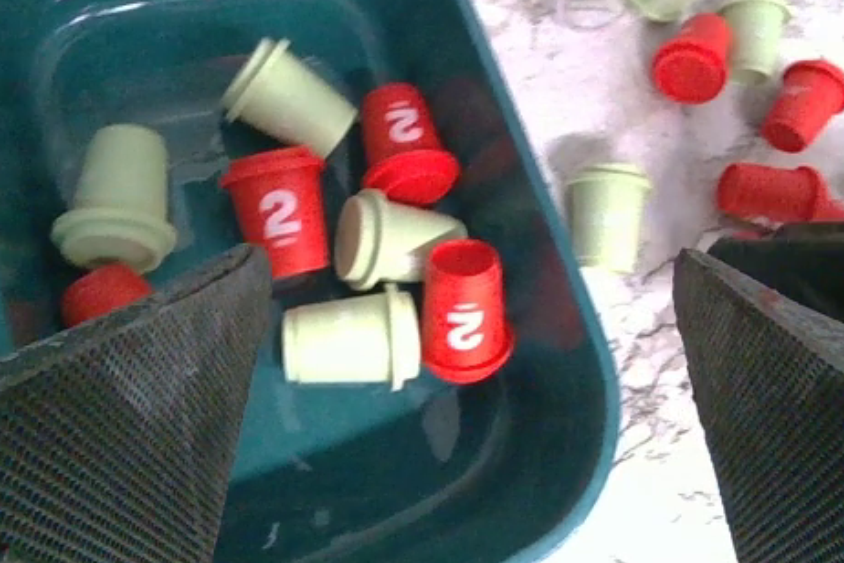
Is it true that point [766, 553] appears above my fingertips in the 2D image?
no
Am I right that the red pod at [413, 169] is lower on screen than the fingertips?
no
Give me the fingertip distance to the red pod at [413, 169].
4.6 inches
